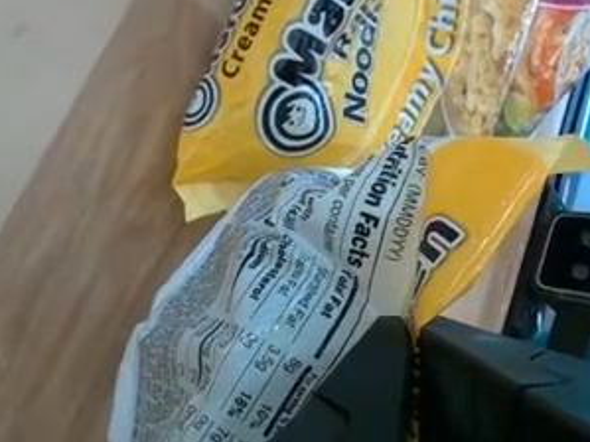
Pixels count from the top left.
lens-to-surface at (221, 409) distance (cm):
11.7
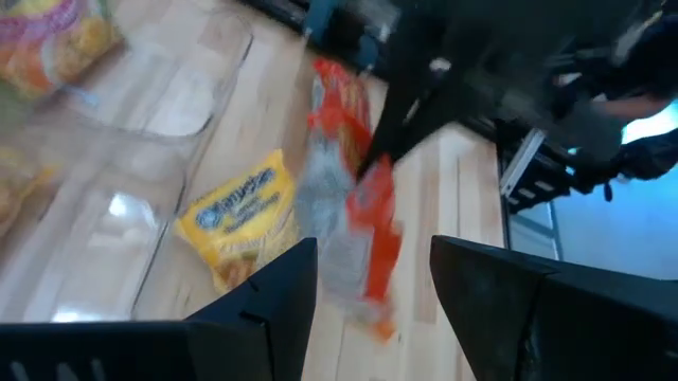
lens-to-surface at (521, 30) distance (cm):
14.7
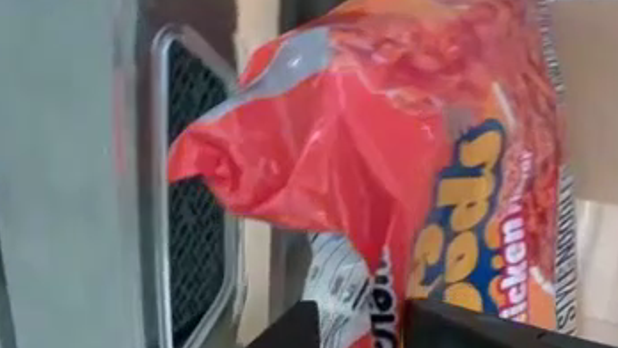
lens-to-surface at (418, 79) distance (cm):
11.9
